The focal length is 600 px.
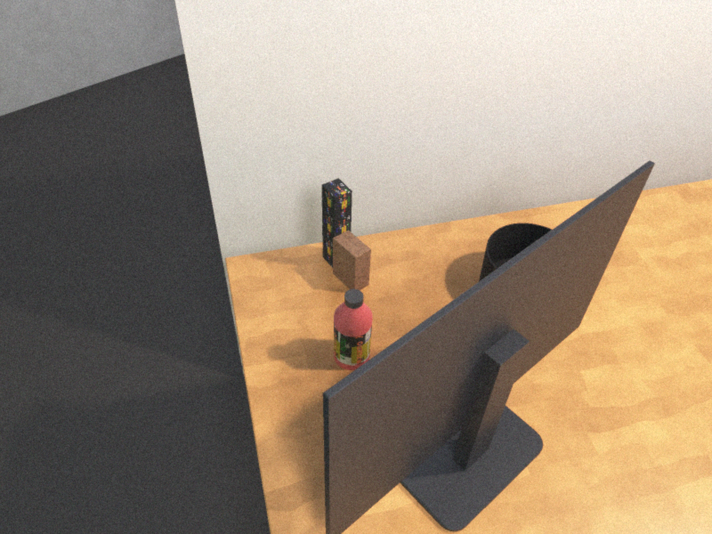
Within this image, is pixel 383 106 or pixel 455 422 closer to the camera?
pixel 455 422

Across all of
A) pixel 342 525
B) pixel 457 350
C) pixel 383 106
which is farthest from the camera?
pixel 383 106

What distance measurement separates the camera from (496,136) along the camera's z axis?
5.270 ft

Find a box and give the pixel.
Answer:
(351, 261)

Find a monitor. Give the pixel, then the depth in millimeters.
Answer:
(466,378), 734 millimeters

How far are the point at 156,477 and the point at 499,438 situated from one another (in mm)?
1270

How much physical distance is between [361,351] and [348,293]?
113mm

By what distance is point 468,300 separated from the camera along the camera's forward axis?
0.592 m

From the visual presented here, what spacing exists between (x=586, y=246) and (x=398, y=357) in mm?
343

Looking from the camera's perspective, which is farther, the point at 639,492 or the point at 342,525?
the point at 639,492

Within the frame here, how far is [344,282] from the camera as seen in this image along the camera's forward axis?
1161mm

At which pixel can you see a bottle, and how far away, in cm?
(352, 331), 95.2 cm

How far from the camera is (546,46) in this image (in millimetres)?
1450

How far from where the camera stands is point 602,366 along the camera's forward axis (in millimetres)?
1049

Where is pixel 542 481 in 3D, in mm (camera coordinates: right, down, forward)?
(278, 319, 900)

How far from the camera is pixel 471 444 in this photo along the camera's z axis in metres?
0.843

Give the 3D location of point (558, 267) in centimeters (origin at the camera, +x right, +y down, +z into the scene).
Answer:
(24.5, 0.1, 73.0)

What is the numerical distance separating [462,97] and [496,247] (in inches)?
19.22

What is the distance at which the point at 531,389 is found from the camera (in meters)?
1.012

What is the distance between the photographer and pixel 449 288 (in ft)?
3.829
